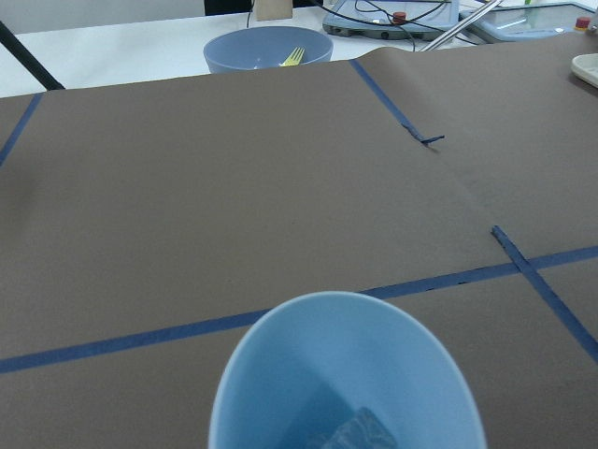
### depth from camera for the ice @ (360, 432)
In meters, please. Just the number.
0.190

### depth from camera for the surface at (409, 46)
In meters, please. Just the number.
0.898

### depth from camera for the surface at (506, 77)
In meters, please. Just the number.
0.530

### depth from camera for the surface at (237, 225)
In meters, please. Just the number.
0.333

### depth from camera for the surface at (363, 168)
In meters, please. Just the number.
0.387

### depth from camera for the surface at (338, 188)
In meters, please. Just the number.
0.366

